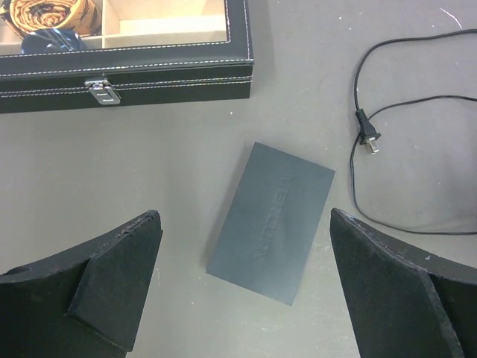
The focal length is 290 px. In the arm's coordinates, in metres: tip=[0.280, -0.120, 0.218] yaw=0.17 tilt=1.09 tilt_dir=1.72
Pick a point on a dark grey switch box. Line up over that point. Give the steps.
Dark grey switch box: pixel (269, 230)
Going straight down, the gripper lands at: (239, 232)
Error right in the image ≈ 0.033 m
Error up in the image ≈ 0.001 m
Image right, in the arm's axes = (cos(yaw), sin(yaw)) = (cos(0.17), sin(0.17)) = (0.986, 0.169)
Image up, in the arm's axes = (-sin(yaw), cos(yaw)) = (-0.169, 0.986)
Move = error right × image right + error up × image up = 0.033 × (0.986, 0.169) + 0.001 × (-0.169, 0.986) = (0.032, 0.007) m
Goal = tip + move = (0.280, -0.120) + (0.032, 0.007) = (0.312, -0.113) m
Distance to move = √(0.032² + 0.007²) = 0.033 m
Lined up to begin with (within 0.02 m)? 0.033 ≥ 0.02, so no
